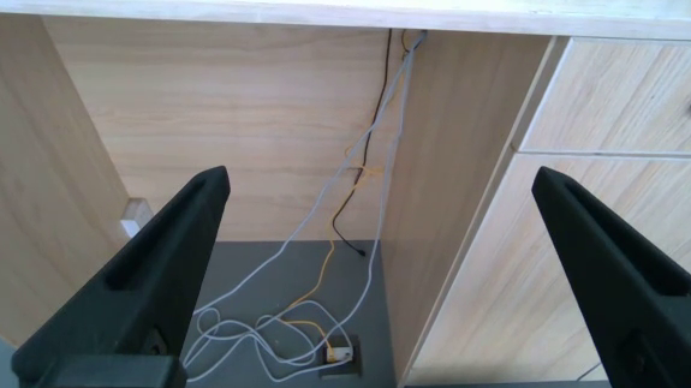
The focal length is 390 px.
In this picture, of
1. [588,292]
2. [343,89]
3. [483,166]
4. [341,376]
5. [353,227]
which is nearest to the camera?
[588,292]

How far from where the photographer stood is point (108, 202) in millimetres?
1028

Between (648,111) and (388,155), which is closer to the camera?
(648,111)

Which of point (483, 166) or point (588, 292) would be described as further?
point (483, 166)

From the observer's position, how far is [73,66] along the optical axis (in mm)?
869

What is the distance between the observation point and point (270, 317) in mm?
1131

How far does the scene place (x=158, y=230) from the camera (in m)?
0.101

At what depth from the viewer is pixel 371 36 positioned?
0.837 metres

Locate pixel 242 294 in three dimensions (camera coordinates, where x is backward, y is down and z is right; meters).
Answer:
(-1.175, 0.291, -0.294)

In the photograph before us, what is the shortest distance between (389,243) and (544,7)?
2.743ft

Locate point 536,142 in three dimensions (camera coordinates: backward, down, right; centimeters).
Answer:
(-41.1, -5.3, 19.7)

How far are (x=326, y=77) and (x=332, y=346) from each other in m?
0.694

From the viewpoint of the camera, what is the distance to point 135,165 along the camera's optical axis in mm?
1068

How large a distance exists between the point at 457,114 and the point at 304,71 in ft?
1.381

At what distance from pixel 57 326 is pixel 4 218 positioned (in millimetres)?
838

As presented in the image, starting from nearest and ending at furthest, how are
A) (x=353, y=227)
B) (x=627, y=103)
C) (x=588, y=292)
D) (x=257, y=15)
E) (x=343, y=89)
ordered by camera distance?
(x=588, y=292), (x=257, y=15), (x=627, y=103), (x=343, y=89), (x=353, y=227)

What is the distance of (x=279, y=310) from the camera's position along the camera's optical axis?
114.7cm

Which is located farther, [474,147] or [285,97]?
[285,97]

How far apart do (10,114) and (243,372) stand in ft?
2.475

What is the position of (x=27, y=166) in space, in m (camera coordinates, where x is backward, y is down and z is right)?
(-0.768, -0.051, -0.586)

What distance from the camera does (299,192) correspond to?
114.8 centimetres

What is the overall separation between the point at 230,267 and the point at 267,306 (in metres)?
0.179

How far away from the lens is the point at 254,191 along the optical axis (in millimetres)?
1142
